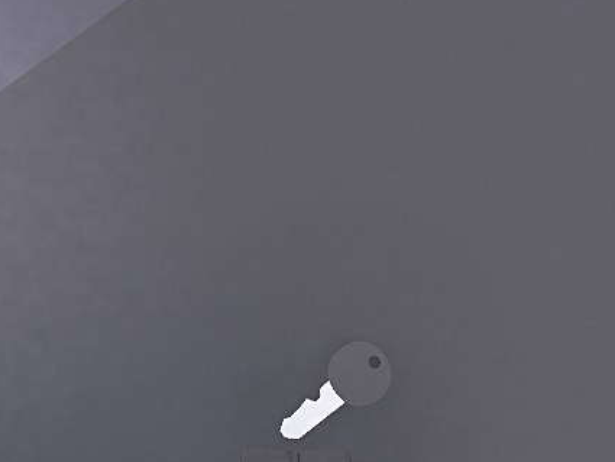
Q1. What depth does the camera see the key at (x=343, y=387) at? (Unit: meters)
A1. 0.218 m

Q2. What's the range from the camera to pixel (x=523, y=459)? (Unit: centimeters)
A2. 21.5 cm

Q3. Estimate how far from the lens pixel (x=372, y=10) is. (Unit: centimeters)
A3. 24.2 cm

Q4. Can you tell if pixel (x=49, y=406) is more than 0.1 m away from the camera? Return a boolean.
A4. true

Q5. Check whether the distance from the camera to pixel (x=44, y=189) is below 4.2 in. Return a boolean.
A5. false

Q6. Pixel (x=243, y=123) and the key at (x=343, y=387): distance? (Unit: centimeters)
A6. 9.7 cm

